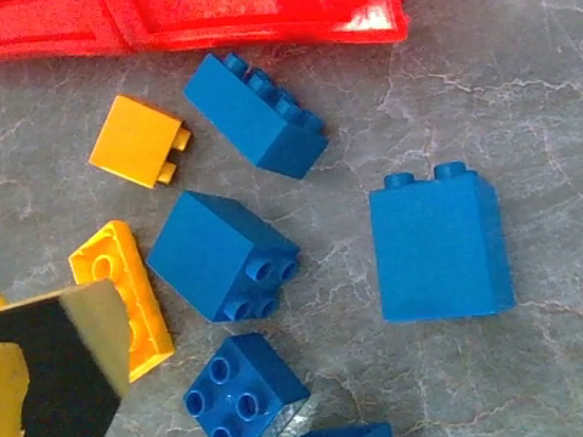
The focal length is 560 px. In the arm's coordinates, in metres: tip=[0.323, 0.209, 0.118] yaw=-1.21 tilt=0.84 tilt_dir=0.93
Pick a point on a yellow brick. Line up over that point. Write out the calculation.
Yellow brick: at (109, 255)
Going straight down, the gripper lands at: (474, 333)
Gap right in the picture: about -0.153 m
Gap up in the picture: about 0.028 m
Picture right, in the arm's axes = (cos(yaw), sin(yaw)) = (cos(-1.21), sin(-1.21)) = (0.353, -0.936)
Picture up, in the arm's axes = (-sin(yaw), cos(yaw)) = (0.936, 0.353)
Move = gap right * picture right + gap up * picture up = -0.153 * (0.353, -0.936) + 0.028 * (0.936, 0.353) = (-0.028, 0.153) m
New position = tip + move = (0.323, 0.209) + (-0.028, 0.153) = (0.295, 0.362) m
Length of the move = sqrt((-0.028)^2 + 0.153^2) = 0.156 m
Lined up before moving (within 0.02 m)? 0.156 >= 0.02, so no
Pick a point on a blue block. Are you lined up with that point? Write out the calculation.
Blue block: at (437, 231)
Going straight down, the gripper lands at: (474, 333)
Gap right in the picture: about 0.000 m
Gap up in the picture: about 0.029 m
Picture right, in the arm's axes = (cos(yaw), sin(yaw)) = (cos(-1.21), sin(-1.21)) = (0.353, -0.936)
Picture up, in the arm's axes = (-sin(yaw), cos(yaw)) = (0.936, 0.353)
Move = gap right * picture right + gap up * picture up = 0.000 * (0.353, -0.936) + 0.029 * (0.936, 0.353) = (0.027, 0.010) m
New position = tip + move = (0.323, 0.209) + (0.027, 0.010) = (0.350, 0.219) m
Length of the move = sqrt(0.027^2 + 0.010^2) = 0.029 m
Lined up (within 0.02 m)? 0.029 >= 0.02, so no
